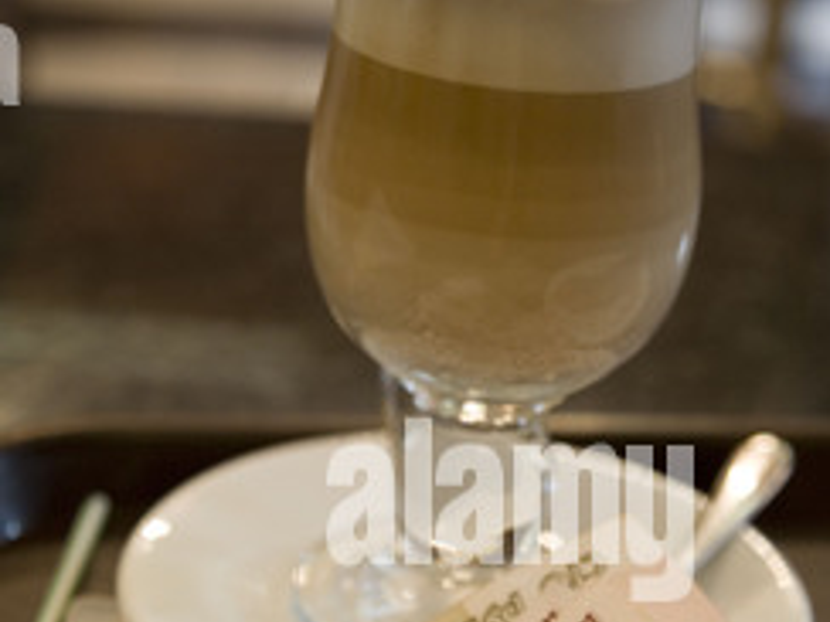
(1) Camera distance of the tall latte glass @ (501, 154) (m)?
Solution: 0.526 m
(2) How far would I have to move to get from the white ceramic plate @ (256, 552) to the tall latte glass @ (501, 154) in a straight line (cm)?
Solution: 10.9 cm
